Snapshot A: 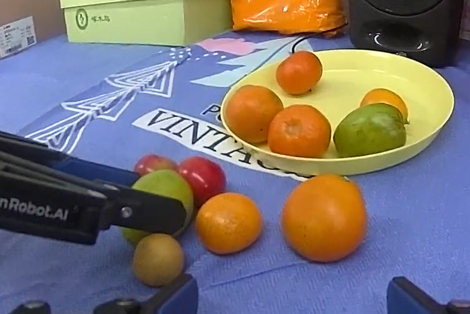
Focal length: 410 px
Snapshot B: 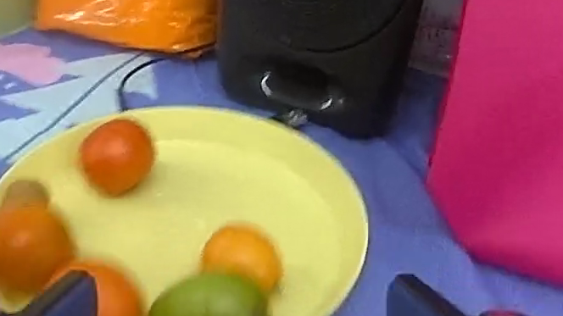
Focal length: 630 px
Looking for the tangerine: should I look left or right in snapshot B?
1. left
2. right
1. left
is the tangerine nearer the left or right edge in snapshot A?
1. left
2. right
2. right
